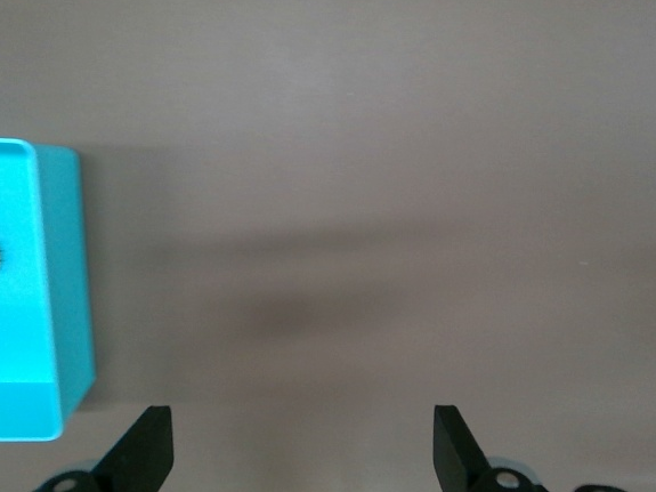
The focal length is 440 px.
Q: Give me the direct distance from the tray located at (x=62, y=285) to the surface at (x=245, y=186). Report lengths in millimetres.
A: 227 mm
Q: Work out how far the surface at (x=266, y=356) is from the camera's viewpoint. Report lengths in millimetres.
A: 585 mm
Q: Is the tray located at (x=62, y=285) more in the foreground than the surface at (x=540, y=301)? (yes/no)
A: yes
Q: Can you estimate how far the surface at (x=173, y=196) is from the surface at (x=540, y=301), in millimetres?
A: 490 mm
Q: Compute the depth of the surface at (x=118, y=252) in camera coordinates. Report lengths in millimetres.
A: 542 mm
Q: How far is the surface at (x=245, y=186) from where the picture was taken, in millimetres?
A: 531 mm
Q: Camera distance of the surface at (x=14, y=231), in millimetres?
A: 529 mm
